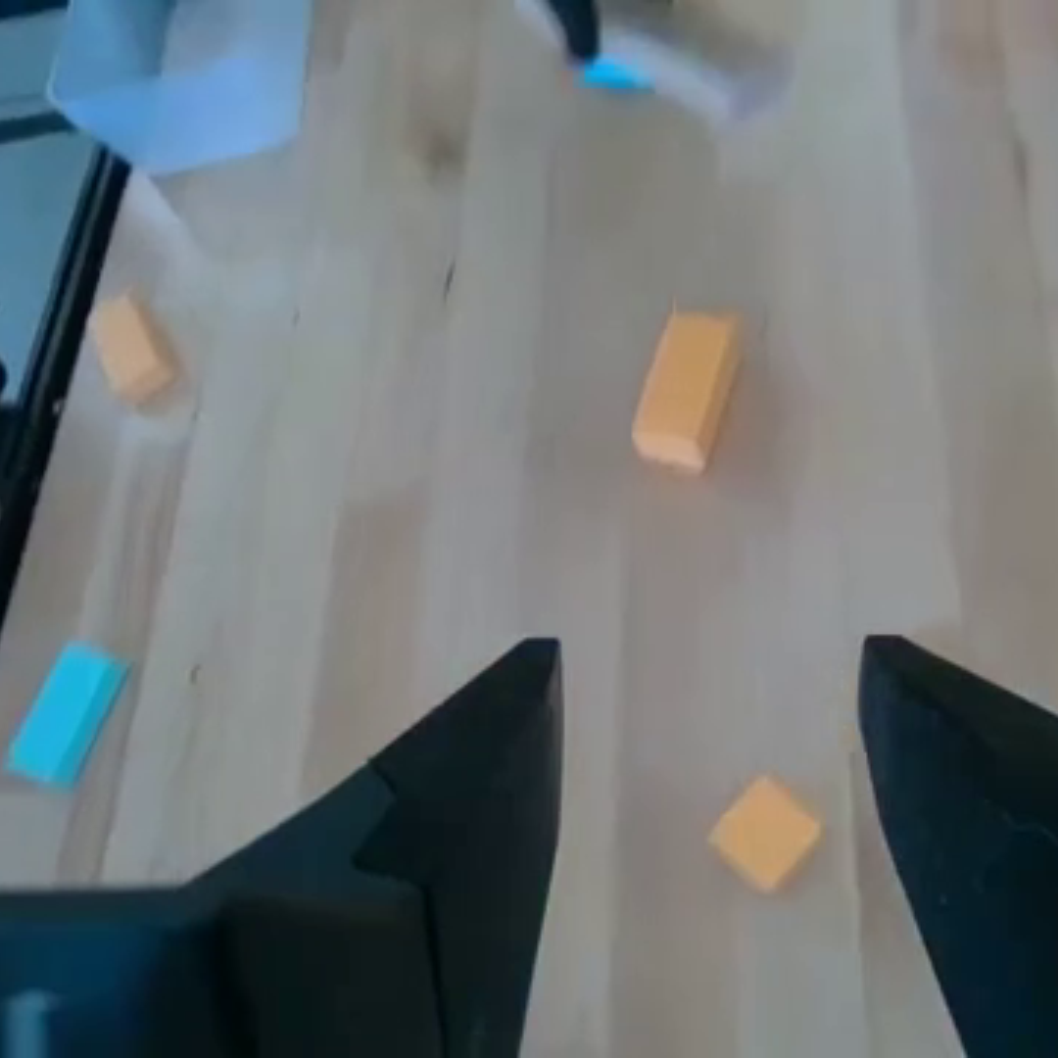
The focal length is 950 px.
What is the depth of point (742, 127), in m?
0.501
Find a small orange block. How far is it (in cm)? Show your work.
Location: (695, 365)
Edge pixels: (665, 462), (709, 316)
Span in pixels = sqrt((709 - 665)^2 + (462 - 316)^2) = 152 px
Actual span ≈ 6.9 cm
Depth = focal length * actual span / span in pixels = 950 * 6.9 / 152 = 43.1 cm
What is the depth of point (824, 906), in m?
0.352
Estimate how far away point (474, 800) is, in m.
0.067
